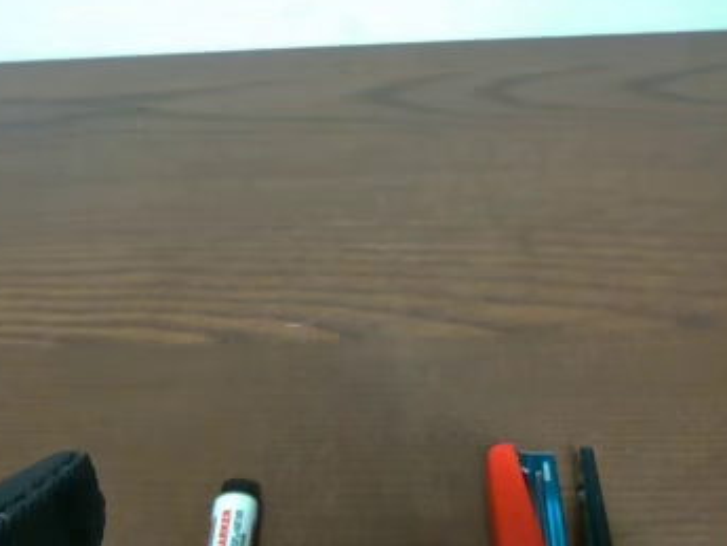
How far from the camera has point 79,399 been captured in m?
0.32

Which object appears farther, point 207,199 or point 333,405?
point 207,199

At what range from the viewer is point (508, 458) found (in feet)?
0.81

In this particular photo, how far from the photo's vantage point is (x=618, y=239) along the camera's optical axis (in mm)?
365

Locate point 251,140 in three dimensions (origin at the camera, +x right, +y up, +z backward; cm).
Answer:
(-7.8, 9.4, -48.6)

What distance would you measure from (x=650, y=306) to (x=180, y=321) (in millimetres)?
233

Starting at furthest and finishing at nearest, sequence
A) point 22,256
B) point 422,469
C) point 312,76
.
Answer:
point 312,76 > point 22,256 > point 422,469

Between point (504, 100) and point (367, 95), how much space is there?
104 millimetres

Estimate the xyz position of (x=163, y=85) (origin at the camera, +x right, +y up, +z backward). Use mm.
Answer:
(-163, 153, -566)

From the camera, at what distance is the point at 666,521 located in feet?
0.80

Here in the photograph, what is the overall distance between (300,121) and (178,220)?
12.9 cm

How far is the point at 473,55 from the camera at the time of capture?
0.56 m

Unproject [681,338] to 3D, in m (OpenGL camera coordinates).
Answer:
(0.148, -0.030, -0.308)

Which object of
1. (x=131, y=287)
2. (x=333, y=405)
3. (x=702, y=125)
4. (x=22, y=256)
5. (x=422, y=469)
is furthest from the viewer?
(x=702, y=125)

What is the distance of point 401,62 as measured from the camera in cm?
55.8

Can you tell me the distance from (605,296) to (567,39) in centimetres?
31.9

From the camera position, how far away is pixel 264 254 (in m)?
0.39

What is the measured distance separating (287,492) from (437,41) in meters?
0.43

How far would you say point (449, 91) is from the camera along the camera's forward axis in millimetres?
512

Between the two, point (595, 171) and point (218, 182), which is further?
point (218, 182)

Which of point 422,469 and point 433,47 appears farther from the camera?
point 433,47

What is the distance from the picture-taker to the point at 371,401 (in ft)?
0.99

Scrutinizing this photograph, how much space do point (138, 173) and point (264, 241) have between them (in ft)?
0.41
